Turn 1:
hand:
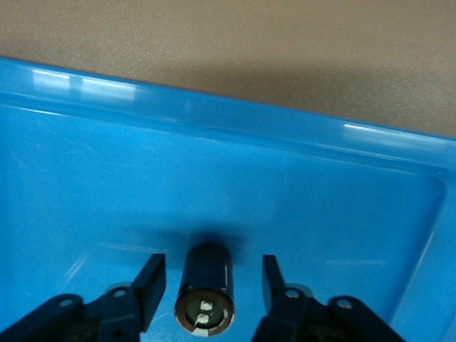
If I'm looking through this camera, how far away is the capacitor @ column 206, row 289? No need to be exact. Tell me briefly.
It's roughly 0.13m from the lens.
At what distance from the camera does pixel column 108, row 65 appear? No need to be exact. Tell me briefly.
It's about 0.14m away.
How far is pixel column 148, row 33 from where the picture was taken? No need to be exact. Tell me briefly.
Looks like 0.14m.
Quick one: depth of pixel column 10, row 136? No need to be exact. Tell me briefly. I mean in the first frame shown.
Close to 0.15m.
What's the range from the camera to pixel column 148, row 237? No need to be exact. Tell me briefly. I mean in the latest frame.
About 0.17m from the camera.
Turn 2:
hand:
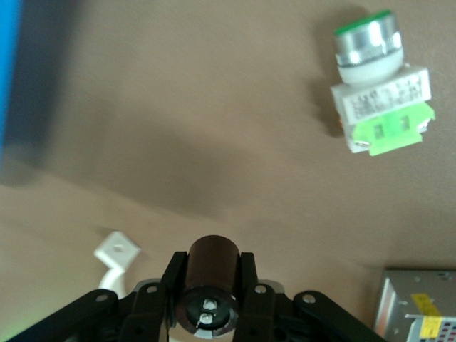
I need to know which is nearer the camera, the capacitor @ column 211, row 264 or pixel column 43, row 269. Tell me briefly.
Pretty sure it's the capacitor @ column 211, row 264.
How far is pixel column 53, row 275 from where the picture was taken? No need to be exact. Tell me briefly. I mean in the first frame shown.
I'd estimate 0.17m.
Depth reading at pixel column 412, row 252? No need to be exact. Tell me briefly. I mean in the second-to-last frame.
Around 0.18m.
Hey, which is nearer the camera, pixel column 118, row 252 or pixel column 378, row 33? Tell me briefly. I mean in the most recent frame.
Pretty sure it's pixel column 378, row 33.
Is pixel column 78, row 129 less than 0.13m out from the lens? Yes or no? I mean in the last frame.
No.
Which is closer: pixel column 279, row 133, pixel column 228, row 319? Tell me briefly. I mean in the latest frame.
Pixel column 228, row 319 is closest.
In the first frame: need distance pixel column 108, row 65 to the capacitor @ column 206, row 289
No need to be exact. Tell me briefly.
I'd say 0.12m.
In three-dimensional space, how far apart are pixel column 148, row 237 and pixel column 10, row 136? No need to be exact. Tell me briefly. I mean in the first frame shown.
0.09m or so.
